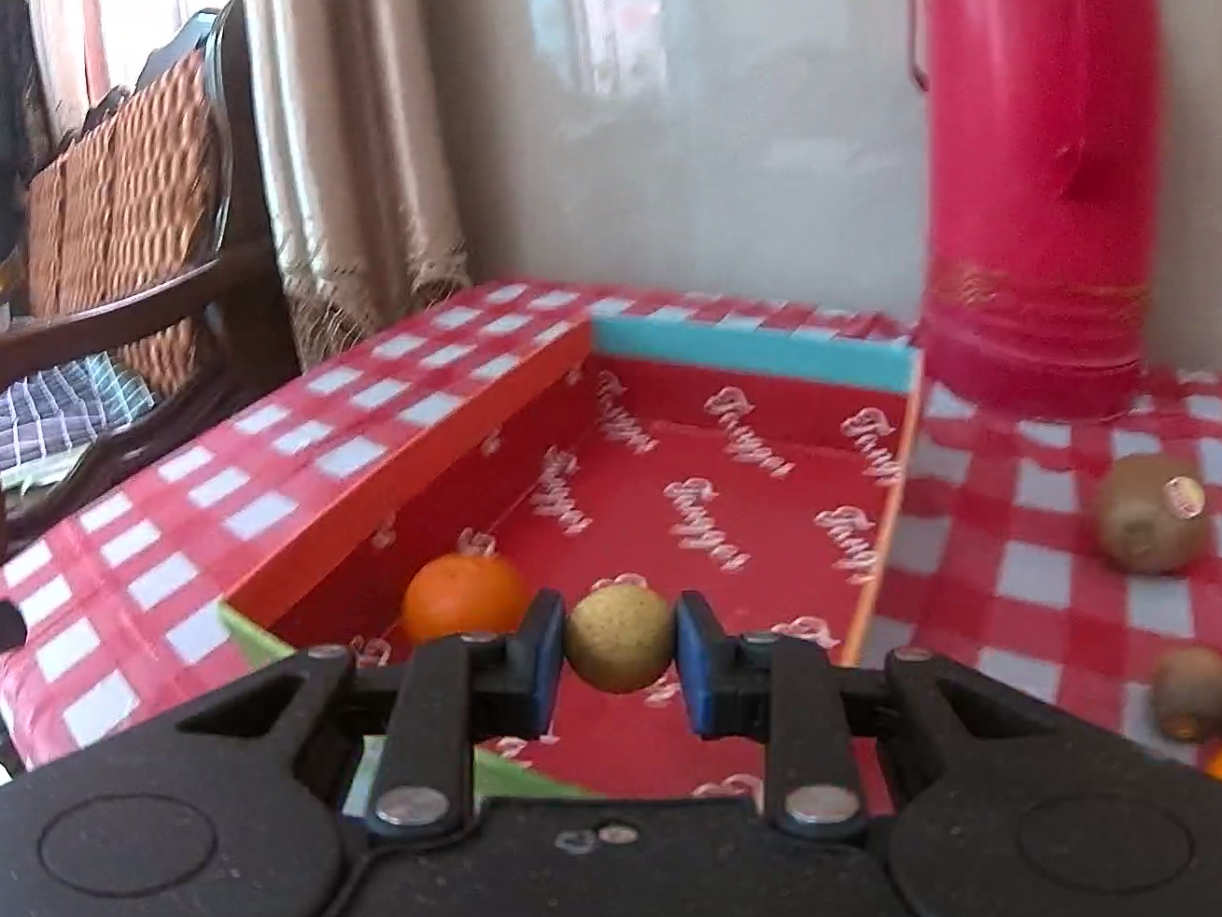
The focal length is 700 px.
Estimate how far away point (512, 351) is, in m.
0.476
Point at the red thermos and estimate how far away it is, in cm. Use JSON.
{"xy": [1034, 118], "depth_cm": 26.0}
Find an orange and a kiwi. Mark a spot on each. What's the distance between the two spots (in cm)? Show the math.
Orange: pixel (465, 596), depth: about 20.7 cm
Kiwi: pixel (1151, 514), depth: about 20.3 cm
Offset in the image plane: about 24.7 cm
Depth offset = 20.7 - 20.3 = 0.4 cm
Straight-line distance = sqrt(offset in the image plane^2 + depth offset^2) = sqrt(24.7^2 + 0.4^2) = 24.7 cm
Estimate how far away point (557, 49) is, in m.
0.547
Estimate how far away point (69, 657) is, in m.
0.230
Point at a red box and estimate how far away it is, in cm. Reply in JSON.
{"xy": [731, 500], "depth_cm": 29.5}
